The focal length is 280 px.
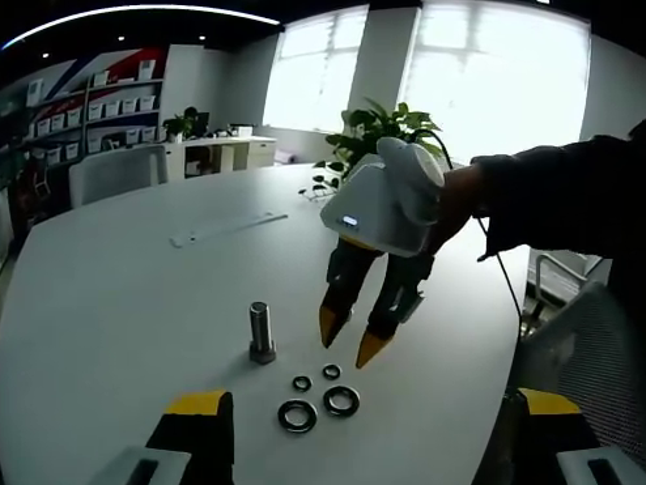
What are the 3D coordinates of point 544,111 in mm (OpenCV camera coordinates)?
(1837, -1236, 1632)

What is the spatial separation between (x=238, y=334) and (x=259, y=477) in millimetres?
178

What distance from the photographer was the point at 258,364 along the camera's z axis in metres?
0.273

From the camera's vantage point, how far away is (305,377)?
0.262 metres

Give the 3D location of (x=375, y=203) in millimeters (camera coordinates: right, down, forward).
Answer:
(32, -25, 168)

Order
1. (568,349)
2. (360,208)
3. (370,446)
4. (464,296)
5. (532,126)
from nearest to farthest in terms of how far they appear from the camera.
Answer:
(360,208)
(370,446)
(568,349)
(464,296)
(532,126)

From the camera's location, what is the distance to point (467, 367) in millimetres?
285

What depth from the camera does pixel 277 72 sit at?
369.8 centimetres

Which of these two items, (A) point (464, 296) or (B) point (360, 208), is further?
(A) point (464, 296)

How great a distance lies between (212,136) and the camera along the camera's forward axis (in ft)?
10.493

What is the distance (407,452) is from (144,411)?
0.836 ft

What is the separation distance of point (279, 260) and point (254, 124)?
4293mm

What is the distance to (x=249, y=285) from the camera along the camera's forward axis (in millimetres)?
410

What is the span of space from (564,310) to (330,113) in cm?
348.1

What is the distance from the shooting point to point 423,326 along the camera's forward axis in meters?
0.359

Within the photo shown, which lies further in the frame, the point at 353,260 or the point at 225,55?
the point at 225,55

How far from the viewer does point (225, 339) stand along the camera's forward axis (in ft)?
0.988

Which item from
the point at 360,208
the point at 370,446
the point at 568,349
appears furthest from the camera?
the point at 568,349

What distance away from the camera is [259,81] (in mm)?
3907

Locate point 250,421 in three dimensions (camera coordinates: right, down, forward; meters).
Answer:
(-0.072, 0.159, 0.208)

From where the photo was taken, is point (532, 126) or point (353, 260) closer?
point (353, 260)

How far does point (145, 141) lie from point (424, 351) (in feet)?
15.830

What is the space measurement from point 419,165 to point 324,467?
23.9 cm
